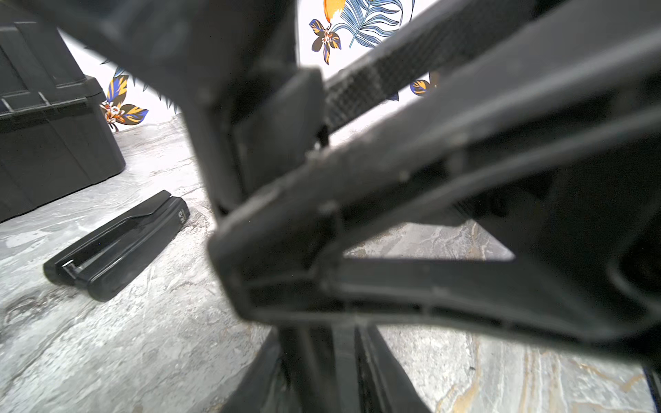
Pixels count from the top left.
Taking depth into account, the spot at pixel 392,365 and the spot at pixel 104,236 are 25 cm apart.
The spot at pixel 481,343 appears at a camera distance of 16 cm.
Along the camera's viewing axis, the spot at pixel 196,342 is 16 cm out.
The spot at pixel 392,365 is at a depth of 7 cm.
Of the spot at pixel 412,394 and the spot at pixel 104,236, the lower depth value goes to the spot at pixel 412,394.
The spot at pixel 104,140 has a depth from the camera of 30 cm.
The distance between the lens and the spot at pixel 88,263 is 18 cm.
